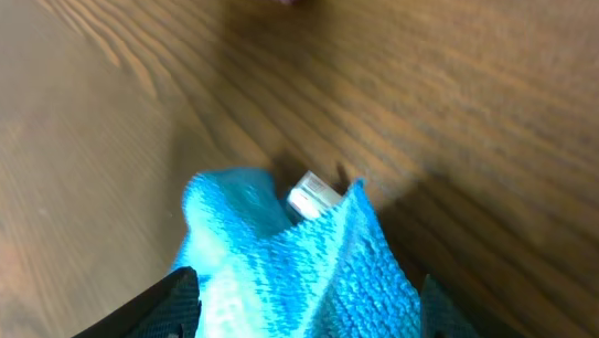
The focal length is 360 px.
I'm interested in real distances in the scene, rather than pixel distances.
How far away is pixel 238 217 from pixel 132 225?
12.7 centimetres

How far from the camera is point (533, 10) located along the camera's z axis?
6.13 inches

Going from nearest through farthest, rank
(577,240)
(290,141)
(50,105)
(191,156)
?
1. (577,240)
2. (290,141)
3. (191,156)
4. (50,105)

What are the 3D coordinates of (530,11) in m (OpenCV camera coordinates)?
(0.104, -0.071, 0.156)

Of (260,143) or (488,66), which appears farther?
(260,143)

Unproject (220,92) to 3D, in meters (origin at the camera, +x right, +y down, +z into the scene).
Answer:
(-0.052, -0.050, 0.237)

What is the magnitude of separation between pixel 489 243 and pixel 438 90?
0.07 meters

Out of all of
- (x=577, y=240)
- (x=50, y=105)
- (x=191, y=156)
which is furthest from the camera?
(x=50, y=105)

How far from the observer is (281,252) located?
14.0cm

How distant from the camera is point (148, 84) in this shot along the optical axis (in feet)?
0.90

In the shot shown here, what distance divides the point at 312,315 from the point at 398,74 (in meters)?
0.12

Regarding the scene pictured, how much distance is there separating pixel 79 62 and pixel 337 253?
32.3 centimetres

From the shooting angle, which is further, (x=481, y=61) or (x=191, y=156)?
(x=191, y=156)

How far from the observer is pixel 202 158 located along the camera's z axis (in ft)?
0.76

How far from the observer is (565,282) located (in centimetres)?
12.9

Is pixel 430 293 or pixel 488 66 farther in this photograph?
pixel 488 66

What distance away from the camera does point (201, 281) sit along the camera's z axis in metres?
0.15

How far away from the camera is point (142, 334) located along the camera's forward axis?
2.61 inches

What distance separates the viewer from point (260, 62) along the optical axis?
0.23 metres

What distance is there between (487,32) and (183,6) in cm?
22.0

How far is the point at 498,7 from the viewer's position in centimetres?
16.3

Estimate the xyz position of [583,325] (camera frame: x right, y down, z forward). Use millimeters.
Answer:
(102, 56, 124)

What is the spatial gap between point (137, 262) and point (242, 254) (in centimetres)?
12.8
